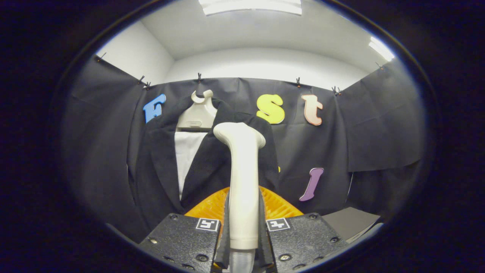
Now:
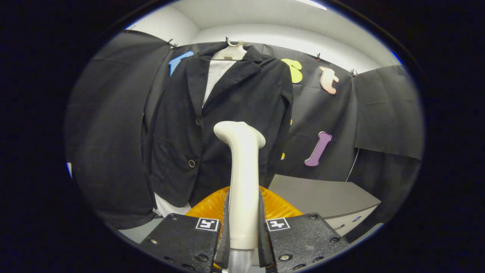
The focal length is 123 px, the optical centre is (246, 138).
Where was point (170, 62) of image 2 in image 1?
[144, 107]
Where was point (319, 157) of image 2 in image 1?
[313, 190]
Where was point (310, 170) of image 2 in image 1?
[307, 205]
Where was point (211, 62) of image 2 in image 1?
[176, 136]
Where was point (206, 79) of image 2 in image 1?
[175, 164]
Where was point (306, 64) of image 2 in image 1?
[286, 96]
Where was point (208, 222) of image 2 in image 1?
on the gripper
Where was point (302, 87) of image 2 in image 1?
[286, 126]
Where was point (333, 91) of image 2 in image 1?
[319, 121]
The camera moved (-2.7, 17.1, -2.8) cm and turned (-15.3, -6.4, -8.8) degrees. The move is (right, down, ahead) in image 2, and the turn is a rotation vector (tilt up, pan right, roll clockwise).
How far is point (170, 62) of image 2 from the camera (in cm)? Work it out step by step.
In image 1: (144, 107)
Lens distortion: too large to triangulate
Depth by eye ~ 75.0 cm
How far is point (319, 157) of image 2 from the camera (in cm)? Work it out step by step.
In image 1: (313, 190)
Lens distortion: too large to triangulate
Depth by eye ~ 78.2 cm
